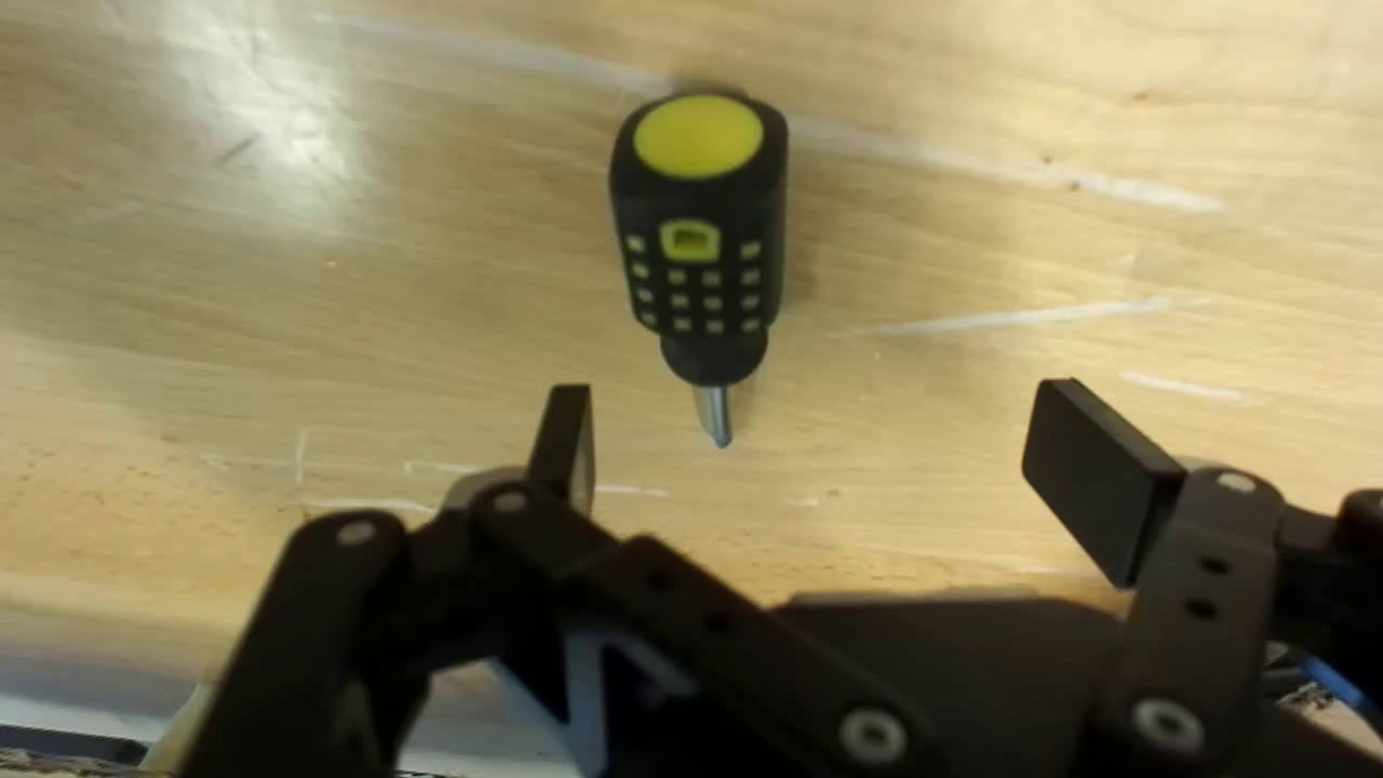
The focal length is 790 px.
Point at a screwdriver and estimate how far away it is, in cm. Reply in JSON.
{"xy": [698, 160], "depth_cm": 13.5}
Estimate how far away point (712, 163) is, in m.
0.135
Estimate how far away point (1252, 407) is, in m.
0.206
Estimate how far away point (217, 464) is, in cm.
25.4
